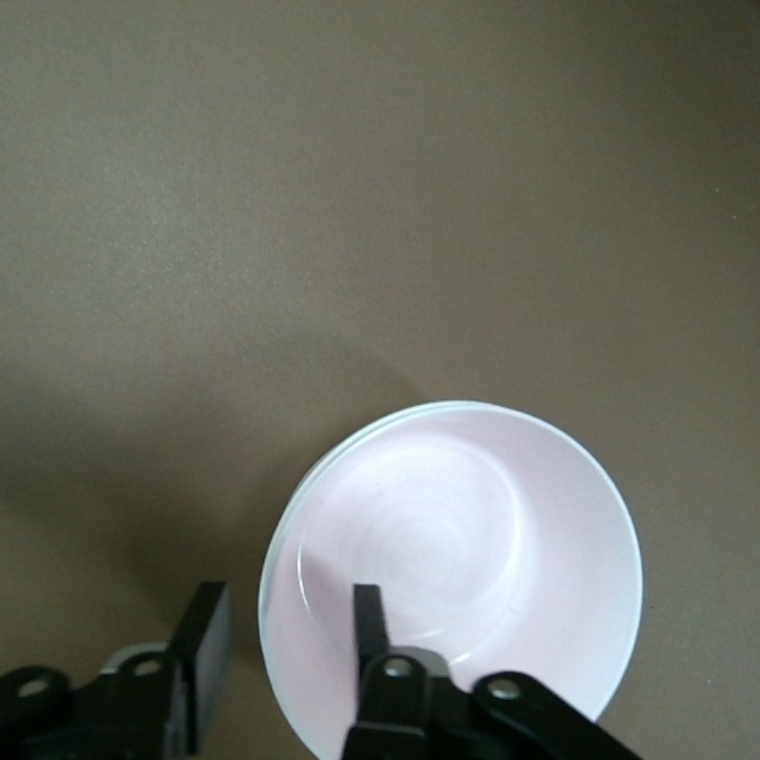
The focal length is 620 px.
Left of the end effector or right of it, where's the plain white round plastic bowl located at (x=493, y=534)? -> Relative to my fingers, the plain white round plastic bowl located at (x=493, y=534) is on my right.
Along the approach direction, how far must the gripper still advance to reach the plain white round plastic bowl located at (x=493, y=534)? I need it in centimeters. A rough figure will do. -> Along the gripper's pointing direction, the plain white round plastic bowl located at (x=493, y=534) lies ahead of the fingertips by 4 centimeters.
